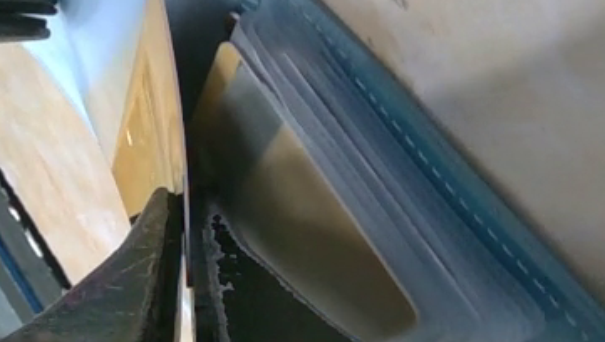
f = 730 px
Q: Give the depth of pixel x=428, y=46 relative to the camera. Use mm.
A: Approx. 107 mm.
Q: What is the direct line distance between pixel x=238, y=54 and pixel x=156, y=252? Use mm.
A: Approx. 36 mm.
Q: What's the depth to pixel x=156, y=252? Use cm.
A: Approx. 10.3 cm.
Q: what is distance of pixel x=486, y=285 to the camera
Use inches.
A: Approx. 4.3 in.
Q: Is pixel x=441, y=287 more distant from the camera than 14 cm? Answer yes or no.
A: No.
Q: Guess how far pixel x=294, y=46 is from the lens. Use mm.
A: Approx. 117 mm.
